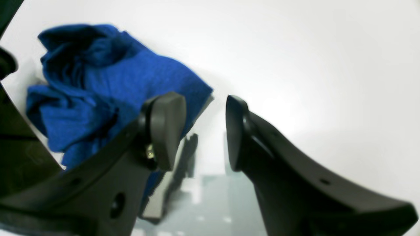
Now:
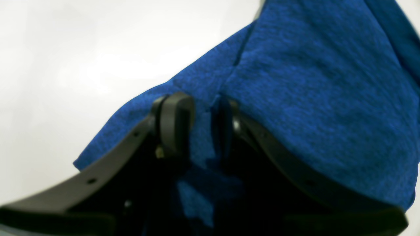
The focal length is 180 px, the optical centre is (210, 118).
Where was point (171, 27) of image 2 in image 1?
[210, 64]
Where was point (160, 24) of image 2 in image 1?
[204, 64]
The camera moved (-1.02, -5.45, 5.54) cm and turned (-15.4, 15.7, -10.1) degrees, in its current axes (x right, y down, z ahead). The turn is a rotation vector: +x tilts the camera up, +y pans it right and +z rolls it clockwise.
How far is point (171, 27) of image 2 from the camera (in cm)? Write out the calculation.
Match in image 1: (210, 64)
Lens distortion: small
With the camera's turn undone = (210, 64) rotated by (15.4, -15.7, 10.1) degrees = (172, -2)
Parallax in y = -2 - 27 = -29 px
Pixels from centre = -2 - 118 = -120 px
Depth = (focal length * move down - pixels from centre * move ahead) / parallax = (180 * (-5.45) - (-120) * 5.54) / (-29) = (-981 - (-664.8)) / (-29) = -316.2 / (-29) = 10.9 cm
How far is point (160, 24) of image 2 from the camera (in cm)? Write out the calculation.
Match in image 1: (204, 64)
Lens distortion: small
With the camera's turn undone = (204, 64) rotated by (15.4, -15.7, 10.1) degrees = (165, -4)
Parallax in y = -4 - 24 = -28 px
Pixels from centre = -4 - 118 = -122 px
Depth = (focal length * move down - pixels from centre * move ahead) / parallax = (180 * (-5.45) - (-122) * 5.54) / (-28) = (-981 - (-675.88)) / (-28) = -305.12 / (-28) = 10.9 cm
